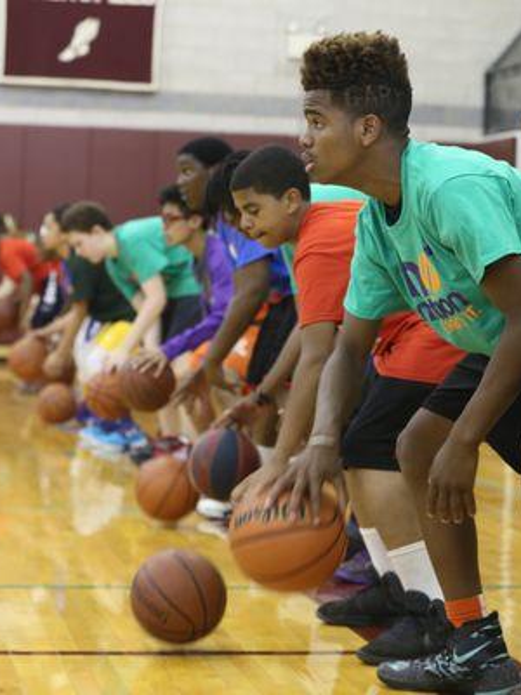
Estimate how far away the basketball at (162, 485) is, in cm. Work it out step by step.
Edge pixels: (166, 453), (166, 524)
Actual size ≈ 31.7 cm
Size in the image = 524 − 453 = 71 px
Focal length ≈ 1490 px
Distance from the camera = focal length × actual size / size in the image = 1490 × 31.7 / 71 = 665.3 cm
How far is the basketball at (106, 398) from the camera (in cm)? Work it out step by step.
Edge pixels: (98, 373), (114, 420)
Actual size ≈ 28.4 cm
Size in the image = √((114 − 98)² + (420 − 373)²) = 50 px
Distance from the camera = focal length × actual size / size in the image = 1490 × 28.4 / 50 = 846.3 cm
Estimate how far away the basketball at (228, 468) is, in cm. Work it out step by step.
Edge pixels: (245, 434), (197, 490)
Actual size ≈ 30.5 cm
Size in the image = √((245 − 197)² + (490 − 434)²) = 74 px
Distance from the camera = focal length × actual size / size in the image = 1490 × 30.5 / 74 = 614.1 cm
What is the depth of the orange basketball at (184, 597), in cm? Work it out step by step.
Edge pixels: (129, 597), (227, 597)
Actual size ≈ 30.3 cm
Size in the image = 227 − 129 = 98 px
Distance from the camera = focal length × actual size / size in the image = 1490 × 30.3 / 98 = 460.7 cm
